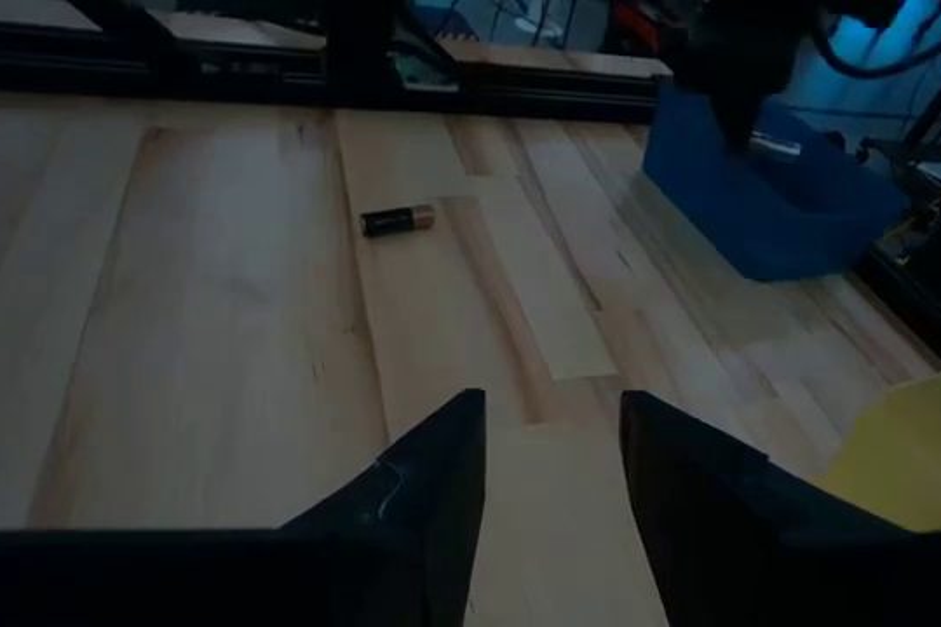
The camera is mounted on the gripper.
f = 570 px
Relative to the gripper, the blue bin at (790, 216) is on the right.
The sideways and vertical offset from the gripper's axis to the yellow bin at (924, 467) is two hundred twenty-eight millimetres right and one hundred thirty-four millimetres down.
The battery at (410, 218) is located two hundred eighty-two millimetres from the end effector's fingertips.
